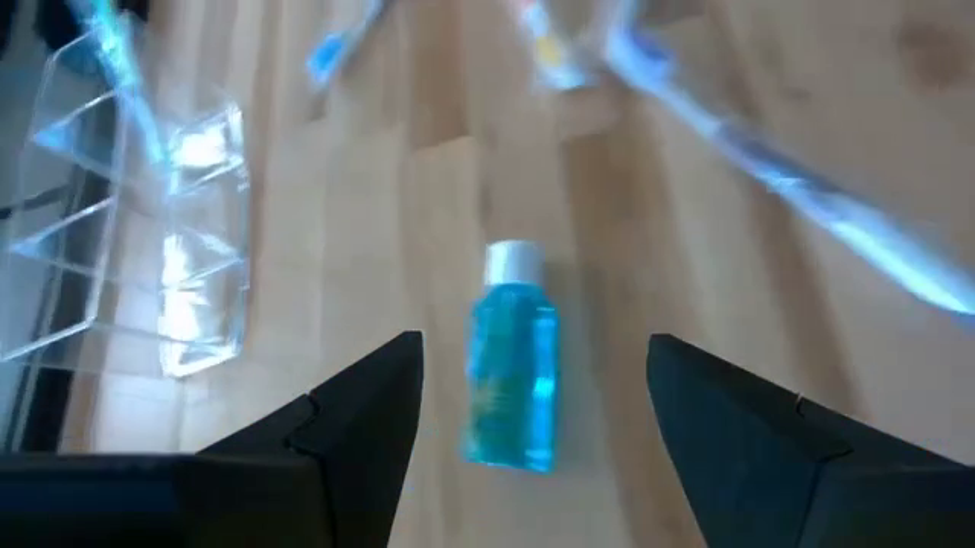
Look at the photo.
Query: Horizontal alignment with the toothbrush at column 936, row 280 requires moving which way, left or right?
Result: Right, judging by the image.
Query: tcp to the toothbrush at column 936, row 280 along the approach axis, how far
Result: Roughly 2.3 in.
